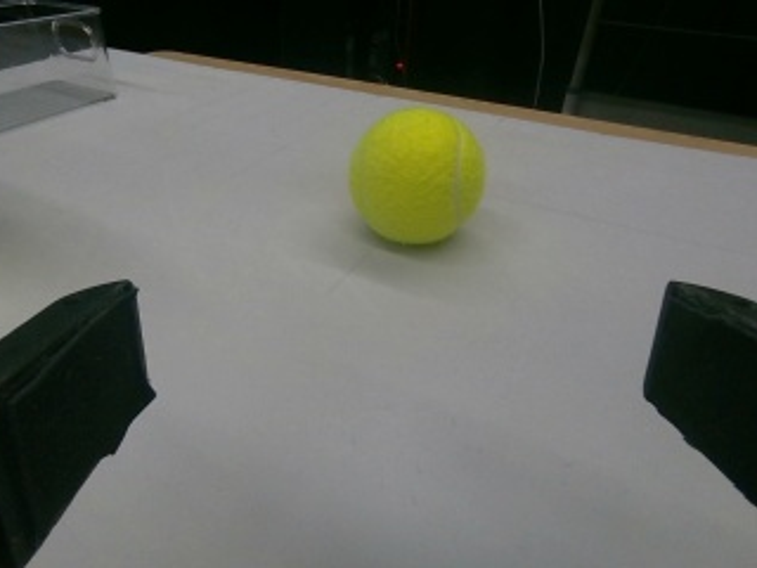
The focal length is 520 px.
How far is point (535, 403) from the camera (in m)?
0.18
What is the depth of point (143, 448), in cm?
16.7
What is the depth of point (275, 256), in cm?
25.8
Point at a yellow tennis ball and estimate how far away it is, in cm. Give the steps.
Position in the image: (417, 164)
Opposite edges: (351, 176), (483, 176)
Apparent size = 483 - 351 = 132 px
Real size ~ 6.2 cm
Depth = focal length * real size / apparent size = 520 * 6.2 / 132 = 24.4 cm
